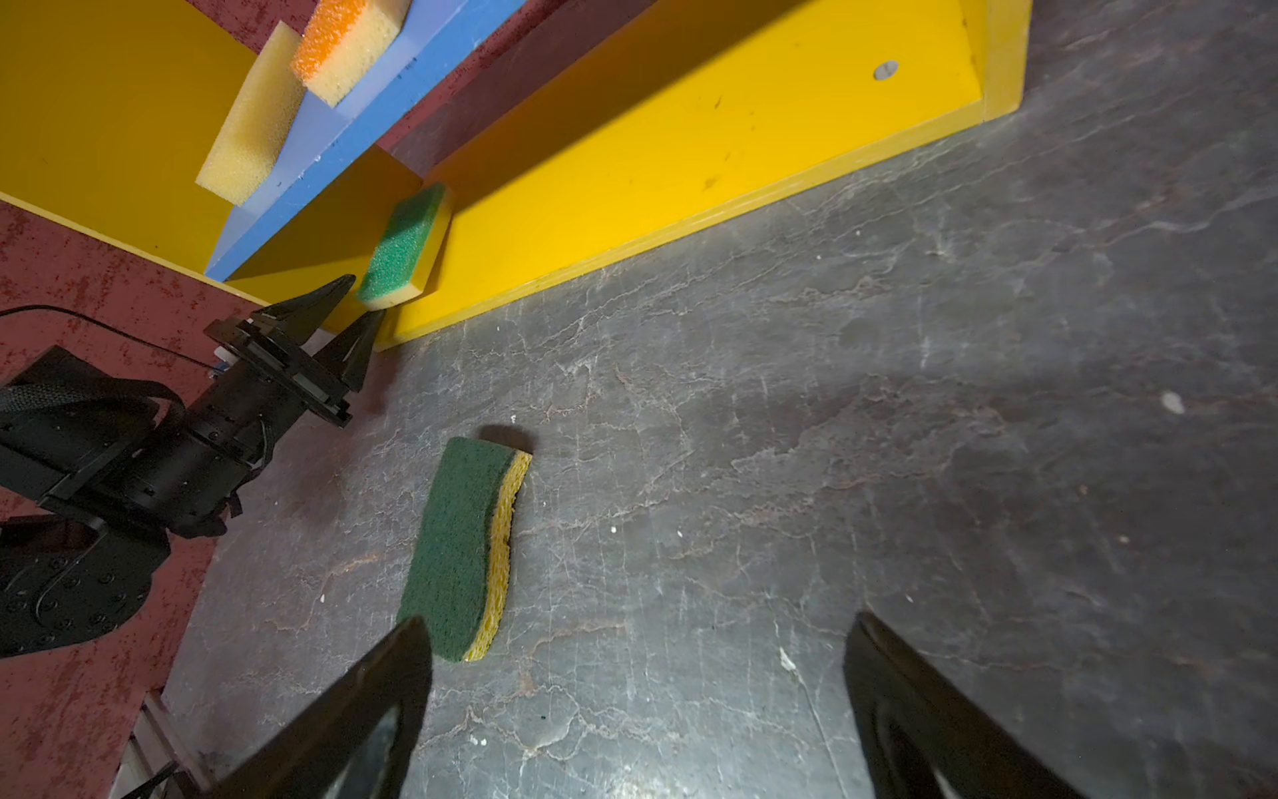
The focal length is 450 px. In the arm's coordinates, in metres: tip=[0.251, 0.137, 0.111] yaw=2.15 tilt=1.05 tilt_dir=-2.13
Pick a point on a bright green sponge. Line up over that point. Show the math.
Bright green sponge: at (405, 245)
Where the gripper would land: (791, 638)
Offset right in the image ~ -0.299 m
Offset up in the image ~ 0.296 m
Image right, in the arm's axes = (cos(yaw), sin(yaw)) = (cos(2.15), sin(2.15)) = (-0.547, 0.837)
Image up, in the arm's axes = (-sin(yaw), cos(yaw)) = (-0.837, -0.547)
Move = offset right * image right + offset up * image up = -0.299 * (-0.547, 0.837) + 0.296 * (-0.837, -0.547) = (-0.084, -0.412) m
New position = tip + move = (0.251, 0.137) + (-0.084, -0.412) = (0.167, -0.275) m
Distance to move = sqrt((-0.084)**2 + (-0.412)**2) = 0.420 m
Lined up to begin with (within 0.02 m)? 0.420 >= 0.02, so no
